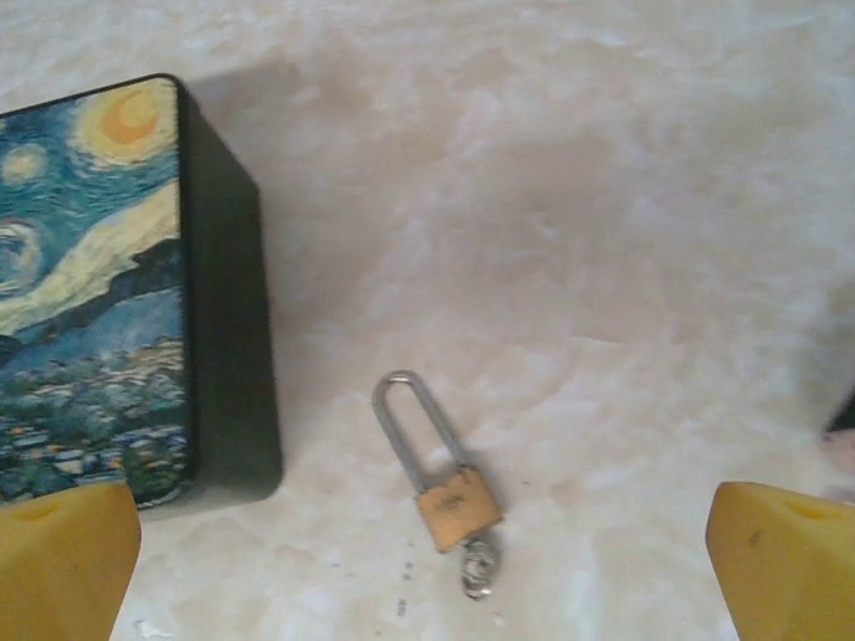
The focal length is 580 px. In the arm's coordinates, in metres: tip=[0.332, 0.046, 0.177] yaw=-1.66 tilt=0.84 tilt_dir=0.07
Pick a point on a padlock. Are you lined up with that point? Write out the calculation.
Padlock: at (459, 507)
Going straight down, the gripper lands at: (486, 516)
Gap right in the picture ≈ -0.010 m
Gap up in the picture ≈ 0.003 m
Picture right, in the arm's axes = (cos(yaw), sin(yaw)) = (cos(-1.66), sin(-1.66)) = (-0.089, -0.996)
Picture up, in the arm's axes = (-sin(yaw), cos(yaw)) = (0.996, -0.089)
Move = gap right × picture right + gap up × picture up = -0.010 × (-0.089, -0.996) + 0.003 × (0.996, -0.089) = (0.004, 0.010) m
Goal = tip + move = (0.332, 0.046) + (0.004, 0.010) = (0.336, 0.056) m
Distance to move = √(0.004² + 0.010²) = 0.011 m
Lined up (within 0.02 m)? 0.011 < 0.02, so yes
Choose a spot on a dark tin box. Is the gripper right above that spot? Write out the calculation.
Dark tin box: at (111, 347)
Going straight down, the gripper lands at: (486, 516)
Gap right in the picture ≈ -0.126 m
Gap up in the picture ≈ 0.056 m
Picture right, in the arm's axes = (cos(yaw), sin(yaw)) = (cos(-1.66), sin(-1.66)) = (-0.089, -0.996)
Picture up, in the arm's axes = (-sin(yaw), cos(yaw)) = (0.996, -0.089)
Move = gap right × picture right + gap up × picture up = -0.126 × (-0.089, -0.996) + 0.056 × (0.996, -0.089) = (0.067, 0.121) m
Goal = tip + move = (0.332, 0.046) + (0.067, 0.121) = (0.399, 0.167) m
Distance to move = √(0.067² + 0.121²) = 0.138 m
Lined up (within 0.02 m)? 0.138 ≥ 0.02, so no
